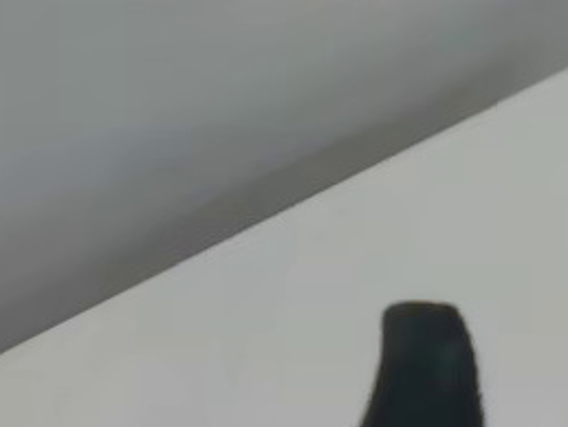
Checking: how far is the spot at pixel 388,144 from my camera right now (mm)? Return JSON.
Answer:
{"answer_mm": 926}
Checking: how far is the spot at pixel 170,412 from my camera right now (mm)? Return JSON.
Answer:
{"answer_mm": 649}
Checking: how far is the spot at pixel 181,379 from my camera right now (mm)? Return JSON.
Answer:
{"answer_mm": 665}
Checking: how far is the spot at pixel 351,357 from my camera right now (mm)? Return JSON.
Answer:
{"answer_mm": 688}
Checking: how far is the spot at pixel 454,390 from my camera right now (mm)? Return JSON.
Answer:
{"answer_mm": 109}
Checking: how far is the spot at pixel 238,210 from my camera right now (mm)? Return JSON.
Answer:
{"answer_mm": 851}
